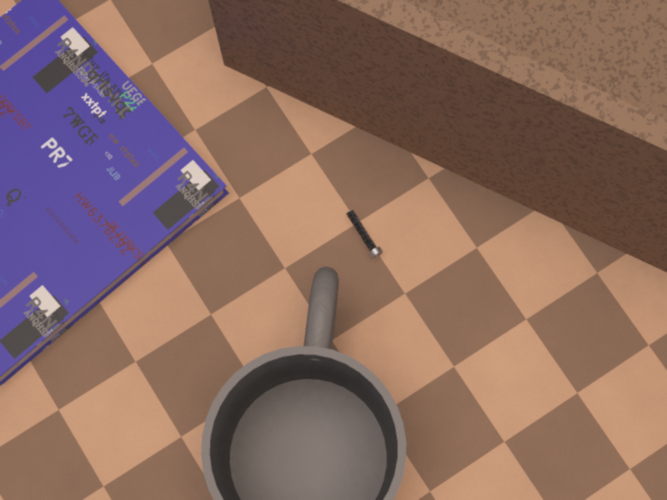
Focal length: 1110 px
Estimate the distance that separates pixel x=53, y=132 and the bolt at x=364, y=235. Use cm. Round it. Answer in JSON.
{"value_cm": 14}
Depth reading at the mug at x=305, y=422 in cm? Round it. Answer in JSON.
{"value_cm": 47}
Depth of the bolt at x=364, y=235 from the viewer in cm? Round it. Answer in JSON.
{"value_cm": 49}
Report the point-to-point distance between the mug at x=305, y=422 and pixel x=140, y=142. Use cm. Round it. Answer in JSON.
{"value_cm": 14}
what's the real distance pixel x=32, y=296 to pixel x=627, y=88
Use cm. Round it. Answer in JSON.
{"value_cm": 28}
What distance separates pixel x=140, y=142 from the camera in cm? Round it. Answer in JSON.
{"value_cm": 49}
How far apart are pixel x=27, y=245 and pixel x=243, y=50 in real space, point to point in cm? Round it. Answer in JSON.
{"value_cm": 13}
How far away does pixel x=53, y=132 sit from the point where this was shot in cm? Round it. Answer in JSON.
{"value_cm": 49}
